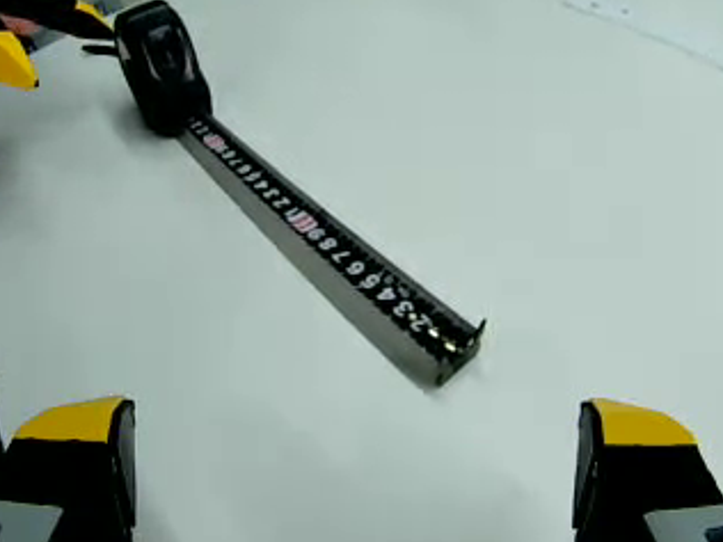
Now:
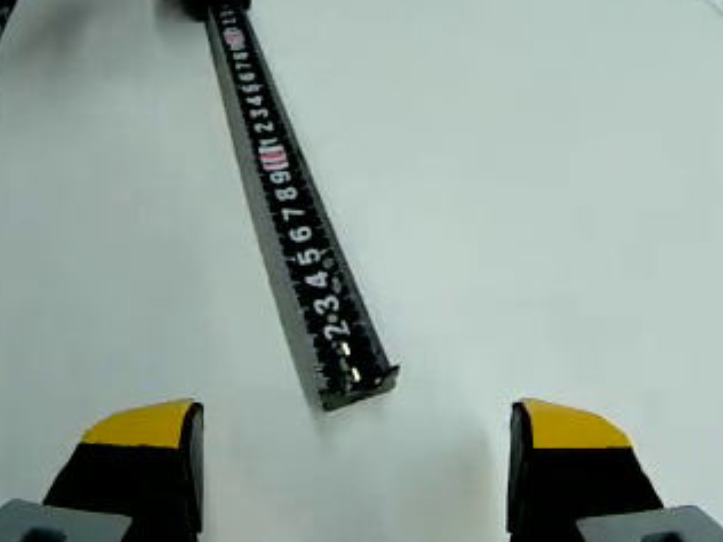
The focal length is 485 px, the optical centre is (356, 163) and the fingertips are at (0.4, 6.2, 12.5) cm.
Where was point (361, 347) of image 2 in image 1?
[446, 325]
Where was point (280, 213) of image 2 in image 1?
[332, 259]
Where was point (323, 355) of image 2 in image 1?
[424, 343]
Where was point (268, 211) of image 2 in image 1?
[322, 260]
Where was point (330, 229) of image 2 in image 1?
[379, 256]
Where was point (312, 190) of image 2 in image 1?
[348, 234]
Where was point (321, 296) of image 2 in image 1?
[395, 304]
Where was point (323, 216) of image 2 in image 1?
[368, 248]
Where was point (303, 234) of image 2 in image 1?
[357, 267]
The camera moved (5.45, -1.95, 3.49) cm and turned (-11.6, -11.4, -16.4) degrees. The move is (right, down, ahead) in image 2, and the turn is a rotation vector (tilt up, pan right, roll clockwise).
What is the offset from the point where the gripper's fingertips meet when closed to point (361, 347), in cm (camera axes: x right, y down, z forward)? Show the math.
In image 1: (446, 325)
Lens distortion: small
With the camera's turn undone = (446, 325) rotated by (11.6, 11.4, 16.4) degrees = (506, 260)
Parallax in x = 506 - 361 = 145 px
Pixels from centre = 506 - 356 = 150 px
Depth = (focal length * move right - pixels from centre * move ahead) / parallax = (485 * 5.45 - 150 * 3.49) / 145 = (2643.25 - 523.5) / 145 = 2119.75 / 145 = 14.6 cm
Right of the camera ≈ 0.2 cm
Down from the camera ≈ 5.8 cm
Offset = (right, down, depth) - fingertips = (0.2, 5.8, 14.6) - (0.4, 6.2, 12.5) = (-0.2, -0.4, 2.1) cm
Between the fingers? no
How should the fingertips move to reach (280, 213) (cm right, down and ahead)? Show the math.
In image 1: (332, 259)
Lens distortion: small
With the camera's turn undone = (332, 259) rotated by (11.6, 11.4, 16.4) degrees = (416, 164)
Parallax in x = 416 - 280 = 136 px
Pixels from centre = 416 - 356 = 60 px
Depth = (focal length * move right - pixels from centre * move ahead) / parallax = (485 * 5.45 - 60 * 3.49) / 136 = (2643.25 - 209.4) / 136 = 2433.85 / 136 = 17.9 cm
Right of the camera = (x - centre x) * depth / focal length = (280 - 356) * 17.9 / 485 = -2.8 cm
Down from the camera = (y - centre y) * depth / focal length = (213 - 163) * 17.9 / 485 = 1.8 cm
Offset = (right, down, depth) - fingertips = (-2.8, 1.8, 17.9) - (0.4, 6.2, 12.5) = (-3.2, -4.4, 5.4) cm
Between the fingers? no
